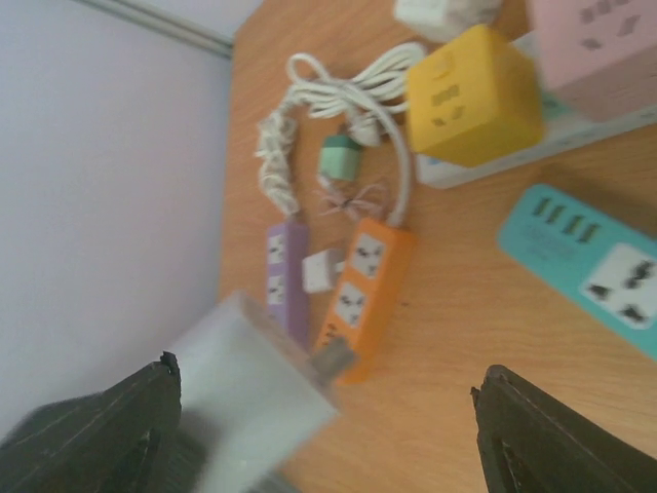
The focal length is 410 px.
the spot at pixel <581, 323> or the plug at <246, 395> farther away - The spot at pixel <581, 323>.
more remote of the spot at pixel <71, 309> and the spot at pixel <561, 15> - The spot at pixel <71, 309>.
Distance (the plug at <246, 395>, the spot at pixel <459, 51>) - 8.6 inches.
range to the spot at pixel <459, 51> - 9.1 inches.
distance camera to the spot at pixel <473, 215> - 12.4 inches.
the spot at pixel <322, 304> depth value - 18.1 inches.
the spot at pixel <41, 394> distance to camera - 22.8 inches.
